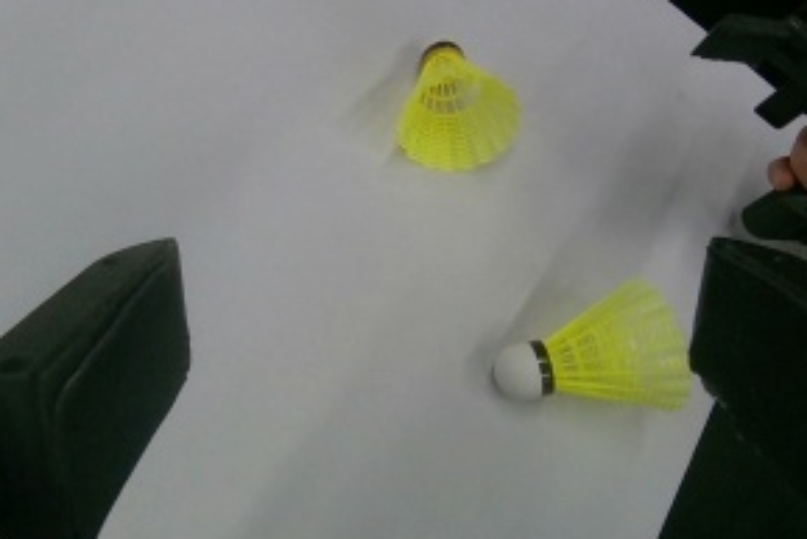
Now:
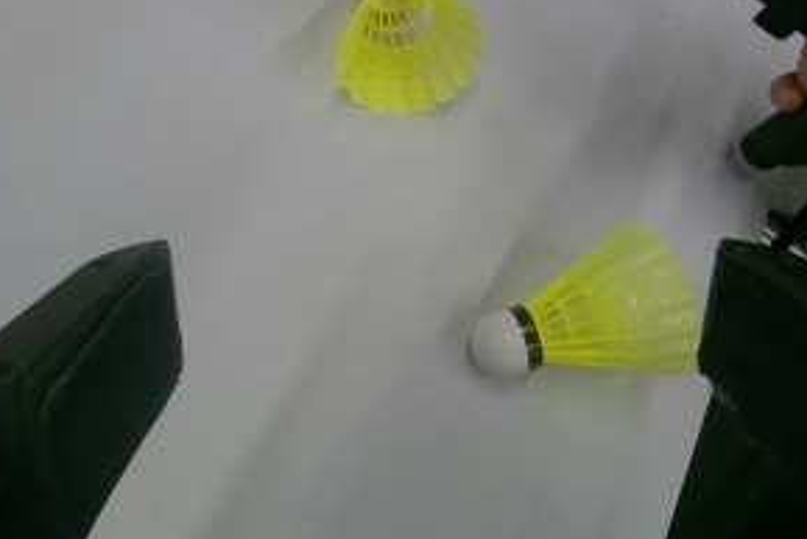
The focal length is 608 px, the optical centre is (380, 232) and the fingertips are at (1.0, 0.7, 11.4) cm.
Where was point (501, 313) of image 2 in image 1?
[521, 346]
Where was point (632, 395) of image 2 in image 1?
[630, 423]
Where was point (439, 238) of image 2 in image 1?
[472, 279]
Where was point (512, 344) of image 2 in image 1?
[529, 373]
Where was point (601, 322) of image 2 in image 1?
[605, 359]
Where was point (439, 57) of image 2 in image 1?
[483, 125]
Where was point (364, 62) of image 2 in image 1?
[419, 126]
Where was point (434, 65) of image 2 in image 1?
[478, 131]
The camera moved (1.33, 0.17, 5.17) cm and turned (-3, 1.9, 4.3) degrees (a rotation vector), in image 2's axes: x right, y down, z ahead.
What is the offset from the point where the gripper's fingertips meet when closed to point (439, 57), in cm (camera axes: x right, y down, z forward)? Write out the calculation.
In image 1: (483, 125)
Lens distortion: small
Without the rotation = (483, 125) rotated by (3, -1.9, -4.3) degrees = (454, 86)
Shift in y = 86 − 57 = 29 px
Pixels from centre = 86 − 232 = -146 px
Depth = (focal length × move down − pixels from centre × move ahead) / shift = (608 × 0.17 − (-146) × 5.17) / 29 = (103.36 − (-754.82)) / 29 = 858.18 / 29 = 29.6 cm
Right of the camera = (x − centre x) × depth / focal length = (439 − 380) × 29.6 / 608 = 2.9 cm
Down from the camera = (y − centre y) × depth / focal length = (57 − 232) × 29.6 / 608 = -8.5 cm
From the fingertips = (right, down, depth) − fingertips = (2.9, -8.5, 29.6) − (1.0, 0.7, 11.4) = (1.9, -9.2, 18.2) cm
Between the fingers? no
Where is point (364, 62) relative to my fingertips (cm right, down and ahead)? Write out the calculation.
In image 1: (419, 126)
Lens distortion: small
Without the rotation = (419, 126) rotated by (3, -1.9, -4.3) degrees = (390, 91)
Shift in y = 91 − 62 = 29 px
Pixels from centre = 91 − 232 = -141 px
Depth = (focal length × move down − pixels from centre × move ahead) / shift = (608 × 0.17 − (-141) × 5.17) / 29 = (103.36 − (-728.97)) / 29 = 832.33 / 29 = 28.7 cm
Right of the camera = (x − centre x) × depth / focal length = (364 − 380) × 28.7 / 608 = -0.8 cm
Down from the camera = (y − centre y) × depth / focal length = (62 − 232) × 28.7 / 608 = -8.0 cm
From the fingertips = (right, down, depth) − fingertips = (-0.8, -8.0, 28.7) − (1.0, 0.7, 11.4) = (-1.8, -8.7, 17.3) cm
Between the fingers? no
